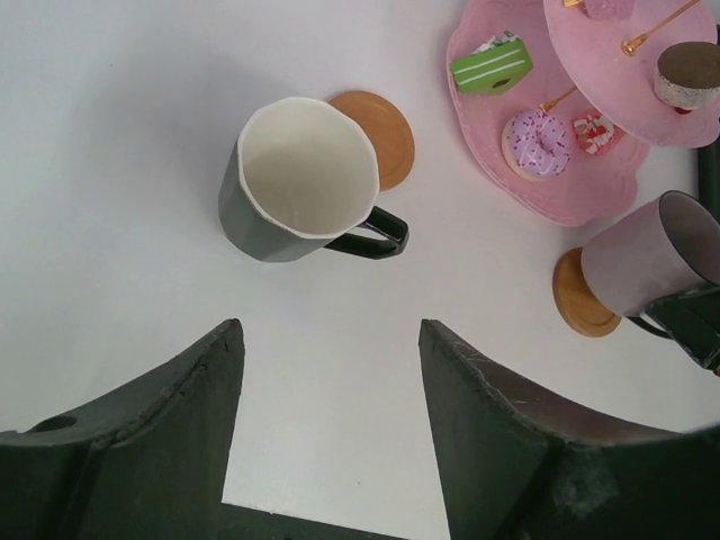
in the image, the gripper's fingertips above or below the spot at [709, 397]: Above.
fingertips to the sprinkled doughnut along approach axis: 28.8 centimeters.
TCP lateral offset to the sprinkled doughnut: 18.8 centimeters right.
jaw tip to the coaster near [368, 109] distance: 31.3 centimeters.
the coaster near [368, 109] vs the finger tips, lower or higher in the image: Higher.
